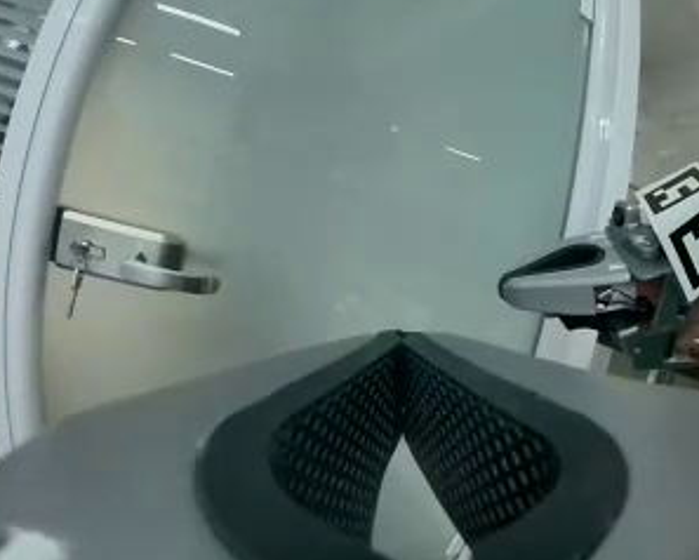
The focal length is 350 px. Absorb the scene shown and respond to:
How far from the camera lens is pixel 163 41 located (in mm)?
376

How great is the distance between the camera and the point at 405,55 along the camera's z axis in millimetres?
480

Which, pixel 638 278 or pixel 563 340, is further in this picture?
pixel 563 340

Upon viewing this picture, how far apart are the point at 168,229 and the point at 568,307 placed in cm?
47.1

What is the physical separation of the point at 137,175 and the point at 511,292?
1.505ft

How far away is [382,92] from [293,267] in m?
0.30

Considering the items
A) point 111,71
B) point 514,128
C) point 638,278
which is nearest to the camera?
point 638,278

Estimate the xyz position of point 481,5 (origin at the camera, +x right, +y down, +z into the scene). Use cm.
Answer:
(23.5, -49.0, 48.5)

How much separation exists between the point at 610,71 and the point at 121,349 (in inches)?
42.59

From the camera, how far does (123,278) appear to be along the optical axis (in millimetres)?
459

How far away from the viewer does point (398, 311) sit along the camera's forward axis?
622 millimetres

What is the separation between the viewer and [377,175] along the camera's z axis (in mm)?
533

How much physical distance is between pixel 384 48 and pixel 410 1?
103 mm

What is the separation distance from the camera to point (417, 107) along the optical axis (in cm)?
51.6

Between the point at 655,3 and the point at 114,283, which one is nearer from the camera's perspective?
the point at 114,283

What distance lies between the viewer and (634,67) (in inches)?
23.27

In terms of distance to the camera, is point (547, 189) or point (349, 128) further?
point (547, 189)

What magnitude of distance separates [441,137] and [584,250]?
1.145 feet

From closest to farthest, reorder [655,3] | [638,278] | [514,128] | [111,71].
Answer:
[638,278]
[111,71]
[514,128]
[655,3]

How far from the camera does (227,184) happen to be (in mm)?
470

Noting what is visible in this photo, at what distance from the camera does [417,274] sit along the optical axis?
0.61 m

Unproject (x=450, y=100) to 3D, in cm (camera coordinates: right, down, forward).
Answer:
(17.0, -30.0, 52.9)

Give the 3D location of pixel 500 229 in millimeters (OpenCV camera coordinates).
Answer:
(286, -86, 639)
